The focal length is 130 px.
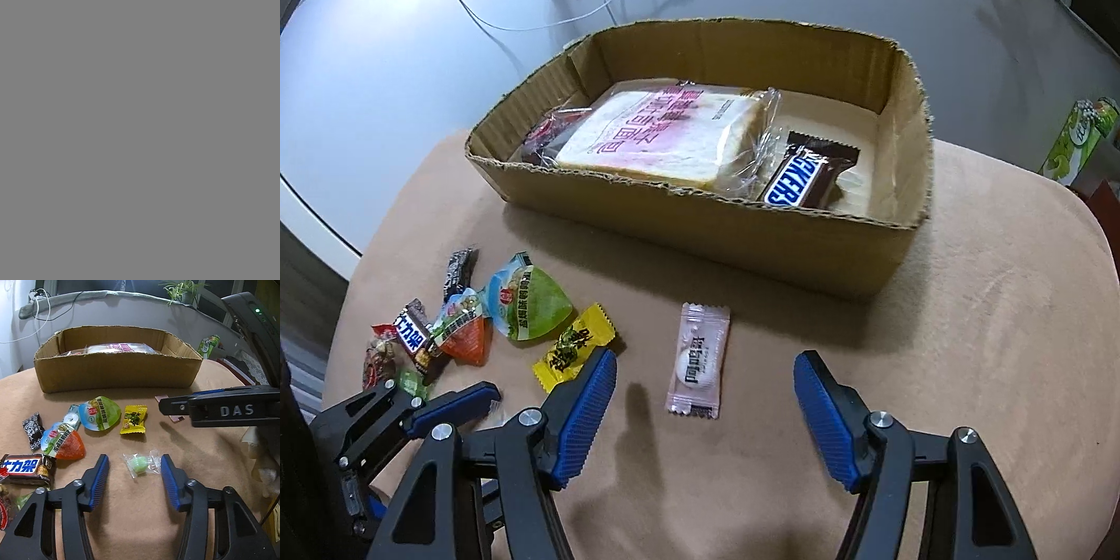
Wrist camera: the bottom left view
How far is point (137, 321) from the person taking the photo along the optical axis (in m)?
0.542

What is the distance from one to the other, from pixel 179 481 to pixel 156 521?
50 millimetres

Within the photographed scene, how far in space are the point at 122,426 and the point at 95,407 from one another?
0.122 feet

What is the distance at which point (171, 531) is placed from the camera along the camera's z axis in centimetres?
8.5

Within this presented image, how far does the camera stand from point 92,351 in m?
0.181

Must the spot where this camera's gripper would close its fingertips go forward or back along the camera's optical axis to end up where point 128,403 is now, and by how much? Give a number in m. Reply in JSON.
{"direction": "forward", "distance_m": 0.050}

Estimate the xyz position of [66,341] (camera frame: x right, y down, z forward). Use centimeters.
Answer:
(-16.7, -18.4, 23.4)

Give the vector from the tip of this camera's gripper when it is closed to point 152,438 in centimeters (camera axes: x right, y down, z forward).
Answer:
(2.0, -1.7, 2.0)

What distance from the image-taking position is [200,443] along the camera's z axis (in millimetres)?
157

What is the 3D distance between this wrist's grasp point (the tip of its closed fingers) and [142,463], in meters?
0.013

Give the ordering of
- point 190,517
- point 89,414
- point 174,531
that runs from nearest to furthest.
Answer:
point 190,517
point 174,531
point 89,414

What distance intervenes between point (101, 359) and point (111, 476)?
0.428 feet

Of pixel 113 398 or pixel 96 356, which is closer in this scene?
pixel 96 356

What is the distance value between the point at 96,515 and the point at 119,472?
0.048 metres

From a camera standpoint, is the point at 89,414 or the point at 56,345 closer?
the point at 89,414

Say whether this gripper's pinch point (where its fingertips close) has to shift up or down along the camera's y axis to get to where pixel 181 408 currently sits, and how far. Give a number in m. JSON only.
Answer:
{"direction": "up", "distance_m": 0.049}

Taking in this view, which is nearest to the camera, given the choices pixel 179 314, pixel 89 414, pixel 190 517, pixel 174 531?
pixel 190 517

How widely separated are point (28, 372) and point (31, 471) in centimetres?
24.0

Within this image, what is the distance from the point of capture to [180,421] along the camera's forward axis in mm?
175

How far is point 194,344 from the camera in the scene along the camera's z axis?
0.750 m

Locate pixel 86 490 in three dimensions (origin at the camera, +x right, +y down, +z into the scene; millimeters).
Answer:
(-33, 44, 70)

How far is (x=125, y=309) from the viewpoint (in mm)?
477

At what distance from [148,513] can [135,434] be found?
0.285ft

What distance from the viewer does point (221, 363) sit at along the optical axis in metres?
0.661

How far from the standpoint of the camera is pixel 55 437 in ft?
0.357

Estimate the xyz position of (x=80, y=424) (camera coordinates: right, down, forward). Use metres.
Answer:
(-0.069, 0.005, 0.144)
